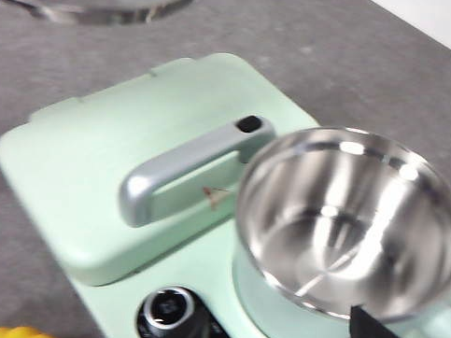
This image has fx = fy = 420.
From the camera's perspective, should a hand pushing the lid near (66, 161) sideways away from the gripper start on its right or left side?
right

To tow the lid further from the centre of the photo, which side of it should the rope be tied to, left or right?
left

